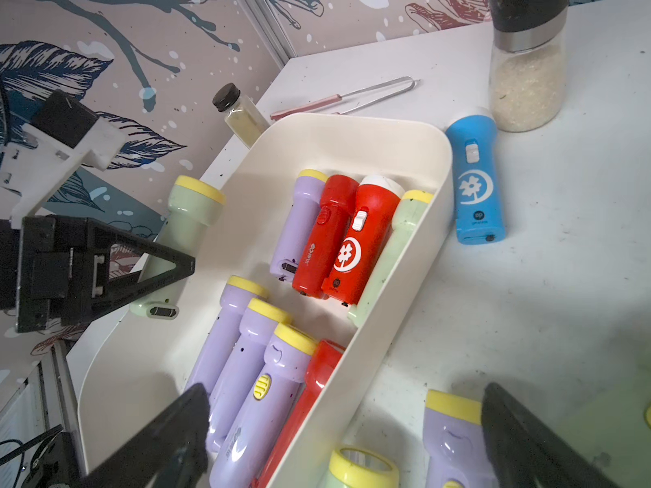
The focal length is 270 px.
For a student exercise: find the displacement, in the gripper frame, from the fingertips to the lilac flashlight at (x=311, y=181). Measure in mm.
41 mm to the left, 5 mm up and 244 mm forward
